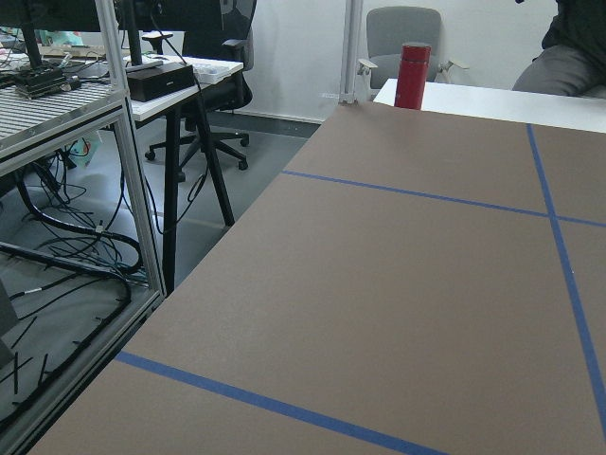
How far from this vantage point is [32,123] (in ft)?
2.732

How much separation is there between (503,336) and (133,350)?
0.354m

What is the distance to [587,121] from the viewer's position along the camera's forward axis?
1.266 m

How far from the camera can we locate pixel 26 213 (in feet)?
6.548

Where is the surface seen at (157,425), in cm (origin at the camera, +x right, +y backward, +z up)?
(-11.4, -34.4, -15.3)

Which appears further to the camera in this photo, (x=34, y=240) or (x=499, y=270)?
(x=34, y=240)

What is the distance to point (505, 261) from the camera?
0.533 metres

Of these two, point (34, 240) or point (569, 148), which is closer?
point (569, 148)

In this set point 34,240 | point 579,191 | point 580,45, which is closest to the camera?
point 579,191

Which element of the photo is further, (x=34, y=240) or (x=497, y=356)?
(x=34, y=240)

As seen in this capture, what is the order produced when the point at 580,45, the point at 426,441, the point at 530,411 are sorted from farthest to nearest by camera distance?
the point at 580,45, the point at 530,411, the point at 426,441

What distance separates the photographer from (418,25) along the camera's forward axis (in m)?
2.420

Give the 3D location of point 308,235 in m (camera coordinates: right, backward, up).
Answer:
(0.007, -0.562, -0.008)

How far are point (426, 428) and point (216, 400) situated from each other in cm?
17.2

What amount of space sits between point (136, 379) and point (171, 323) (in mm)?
67

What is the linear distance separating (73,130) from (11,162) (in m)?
0.142

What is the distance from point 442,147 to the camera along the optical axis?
0.806 meters

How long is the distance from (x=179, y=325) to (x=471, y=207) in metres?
0.436

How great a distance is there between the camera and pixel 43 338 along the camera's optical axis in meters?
1.185

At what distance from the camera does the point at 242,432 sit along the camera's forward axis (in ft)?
1.121

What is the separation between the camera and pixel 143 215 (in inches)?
43.11

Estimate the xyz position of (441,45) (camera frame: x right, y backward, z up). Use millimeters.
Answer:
(779, -2469, 1036)

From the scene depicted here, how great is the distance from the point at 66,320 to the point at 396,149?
3.400 ft
